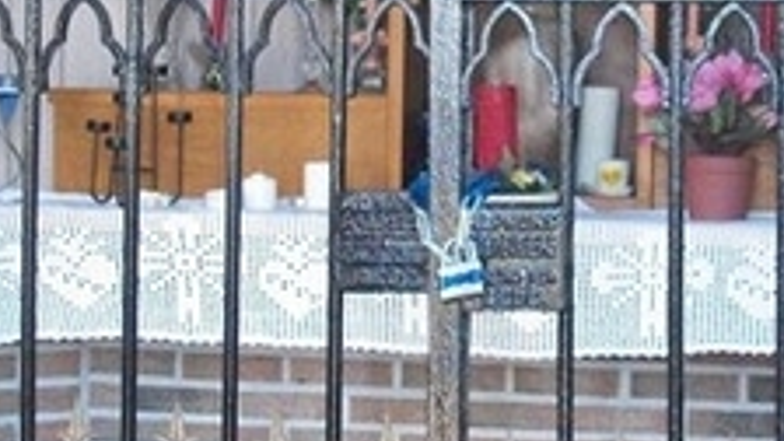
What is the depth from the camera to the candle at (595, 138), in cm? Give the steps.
Edges: (601, 85), (591, 191)
Actual span parallel to the image plane ~ 20.6 cm
Span in the image = sqrt((601 - 591)**2 + (191 - 85)**2) = 106 px
Focal length ~ 1940 px
Depth = focal length * actual span / span in the image = 1940 * 20.6 / 106 = 377.0 cm
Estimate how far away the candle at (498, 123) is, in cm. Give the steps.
Edges: (493, 82), (493, 176)
Actual span parallel to the image plane ~ 18.1 cm
Span in the image = 176 - 82 = 94 px
Depth = focal length * actual span / span in the image = 1940 * 18.1 / 94 = 373.6 cm
